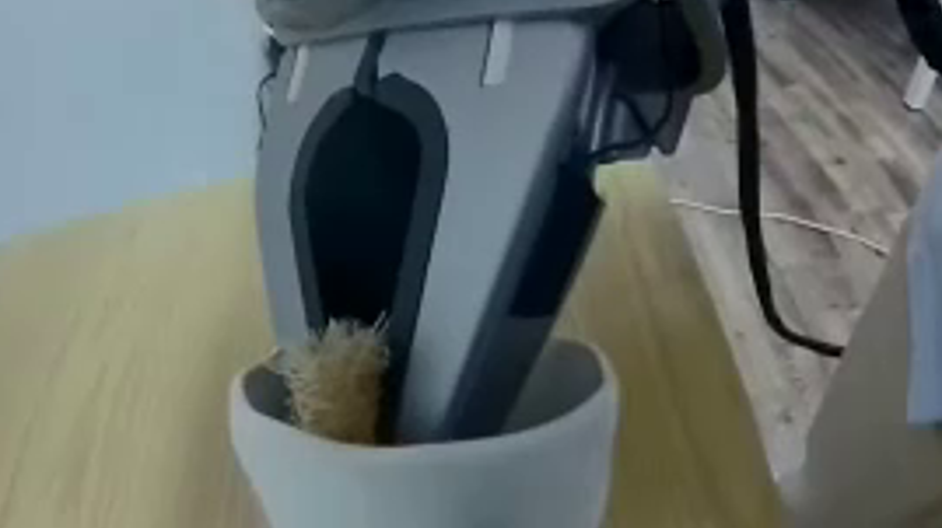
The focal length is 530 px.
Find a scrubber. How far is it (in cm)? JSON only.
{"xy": [334, 375], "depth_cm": 11.0}
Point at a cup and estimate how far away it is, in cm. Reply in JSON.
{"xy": [425, 466], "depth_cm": 10.7}
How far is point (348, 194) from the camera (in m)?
0.133
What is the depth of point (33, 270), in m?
0.391
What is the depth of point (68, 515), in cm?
24.3
